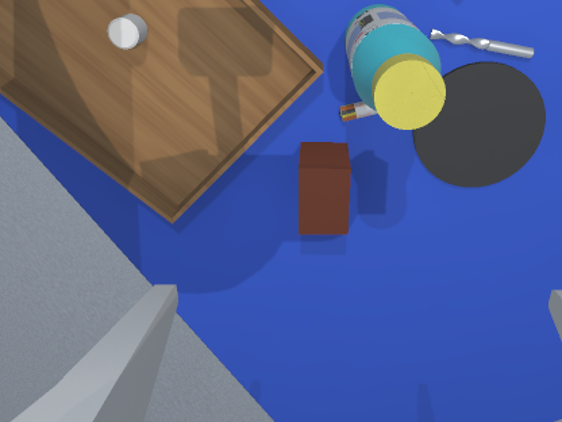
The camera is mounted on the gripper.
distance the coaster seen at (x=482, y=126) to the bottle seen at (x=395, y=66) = 6.5 inches.
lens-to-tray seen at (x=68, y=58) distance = 13.4 inches.
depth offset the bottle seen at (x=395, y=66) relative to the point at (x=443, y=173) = -6.1 inches.
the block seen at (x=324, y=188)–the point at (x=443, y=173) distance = 3.8 inches.
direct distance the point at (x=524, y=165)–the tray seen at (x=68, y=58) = 12.6 inches.
